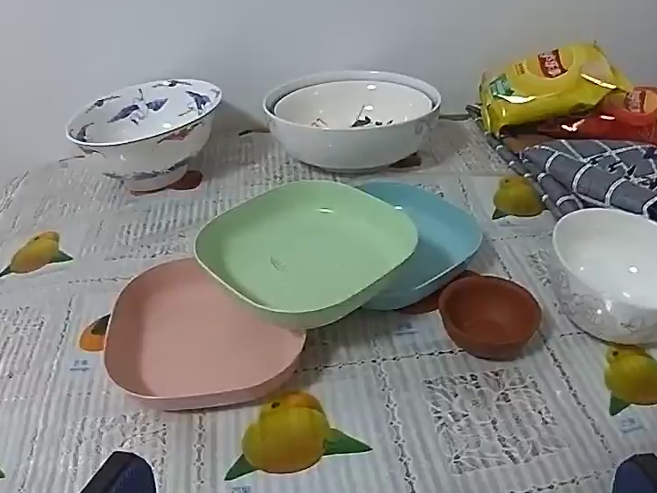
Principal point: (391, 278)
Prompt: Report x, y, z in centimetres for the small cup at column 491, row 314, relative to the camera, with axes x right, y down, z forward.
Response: (7.7, 1.0, 39.7)

